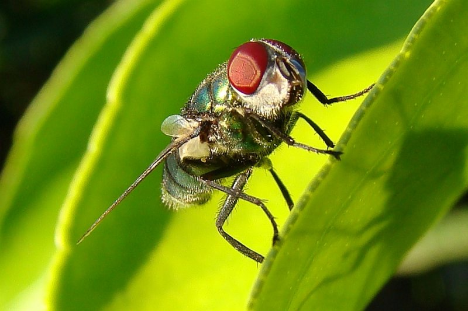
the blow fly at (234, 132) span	1.1 cm.
